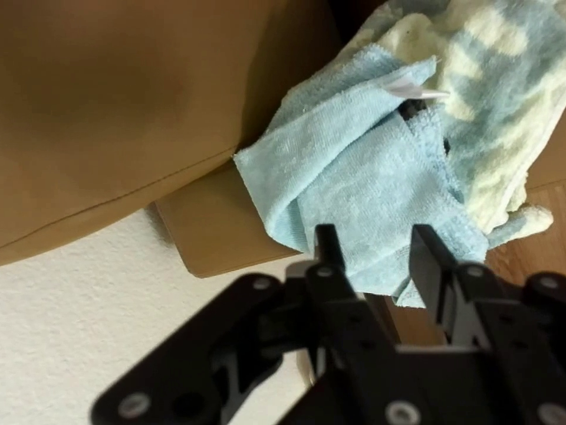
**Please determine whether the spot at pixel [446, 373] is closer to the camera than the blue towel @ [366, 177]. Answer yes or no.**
Yes.

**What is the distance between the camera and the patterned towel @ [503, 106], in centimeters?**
27.1

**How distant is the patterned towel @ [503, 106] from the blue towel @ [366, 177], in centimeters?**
9.7

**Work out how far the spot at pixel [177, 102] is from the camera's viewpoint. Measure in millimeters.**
293

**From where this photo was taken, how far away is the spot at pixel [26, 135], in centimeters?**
24.6

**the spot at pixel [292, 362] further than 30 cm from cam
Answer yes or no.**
Yes.

